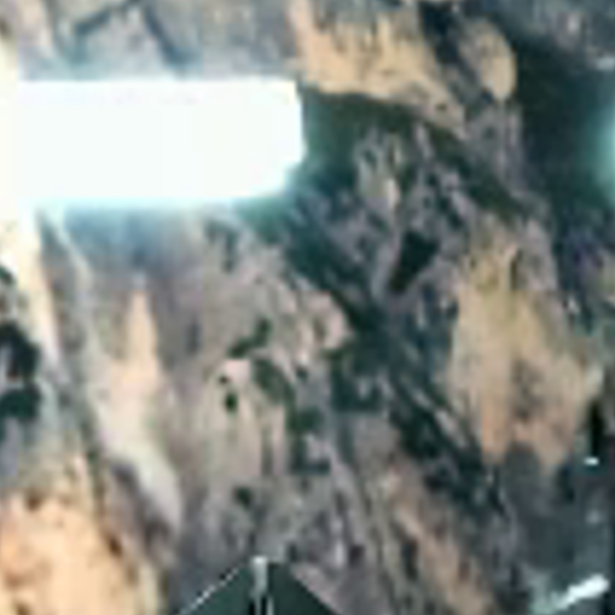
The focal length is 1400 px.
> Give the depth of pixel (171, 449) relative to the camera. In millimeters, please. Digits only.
498
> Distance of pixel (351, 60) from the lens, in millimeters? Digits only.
549
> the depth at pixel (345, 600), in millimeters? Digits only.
529
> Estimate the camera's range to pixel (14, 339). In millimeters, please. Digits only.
471
